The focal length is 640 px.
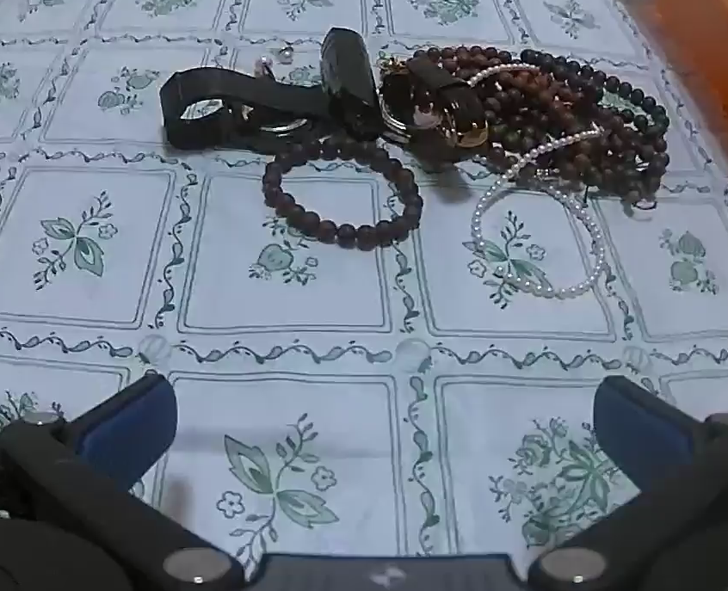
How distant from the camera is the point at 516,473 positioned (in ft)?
0.632

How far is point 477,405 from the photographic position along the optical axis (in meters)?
0.205

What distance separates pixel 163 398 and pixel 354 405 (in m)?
0.079

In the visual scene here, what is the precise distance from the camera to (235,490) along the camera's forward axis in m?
0.182

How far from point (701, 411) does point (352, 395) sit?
0.419ft

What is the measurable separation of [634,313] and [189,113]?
21.4 centimetres

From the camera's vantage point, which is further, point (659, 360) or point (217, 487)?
point (659, 360)

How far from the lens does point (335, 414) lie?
199 mm

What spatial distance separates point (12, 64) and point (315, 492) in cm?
28.1

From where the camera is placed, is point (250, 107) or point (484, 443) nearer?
point (484, 443)

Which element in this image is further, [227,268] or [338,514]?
[227,268]

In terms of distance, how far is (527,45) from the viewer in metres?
0.343

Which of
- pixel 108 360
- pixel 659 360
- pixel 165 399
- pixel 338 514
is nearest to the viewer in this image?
pixel 165 399

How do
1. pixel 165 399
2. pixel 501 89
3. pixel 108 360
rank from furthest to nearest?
pixel 501 89 → pixel 108 360 → pixel 165 399

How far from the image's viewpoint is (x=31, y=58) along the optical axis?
30.4 centimetres

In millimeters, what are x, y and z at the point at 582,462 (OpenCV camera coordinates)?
(70, 56, 196)

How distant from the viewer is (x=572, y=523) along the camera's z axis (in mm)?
183

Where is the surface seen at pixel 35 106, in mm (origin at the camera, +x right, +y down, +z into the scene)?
(-165, -90, 281)

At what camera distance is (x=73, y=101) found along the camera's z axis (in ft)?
0.931

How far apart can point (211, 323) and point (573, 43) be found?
0.276 m

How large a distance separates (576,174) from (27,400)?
0.239 metres

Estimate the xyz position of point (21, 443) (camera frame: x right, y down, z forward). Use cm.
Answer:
(-5.2, 2.4, 8.6)

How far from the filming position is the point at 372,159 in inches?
10.74
